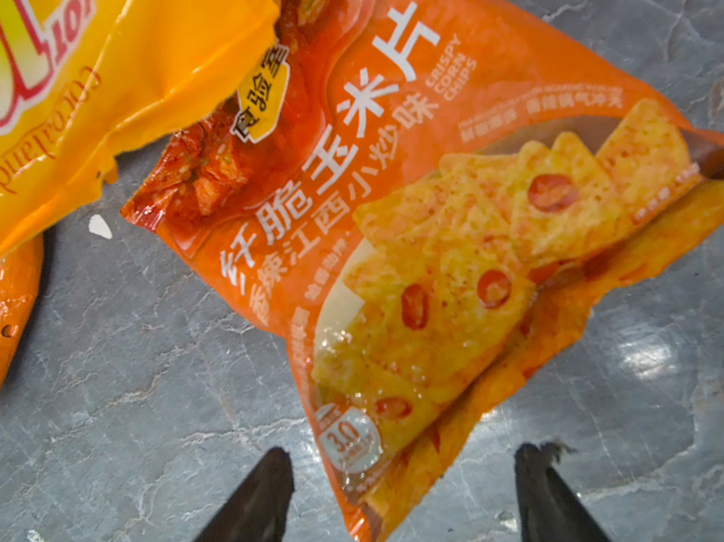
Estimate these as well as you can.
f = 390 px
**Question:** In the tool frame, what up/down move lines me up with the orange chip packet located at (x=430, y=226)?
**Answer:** 5.1 cm up.

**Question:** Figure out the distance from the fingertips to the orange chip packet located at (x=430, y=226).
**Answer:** 5.6 cm.

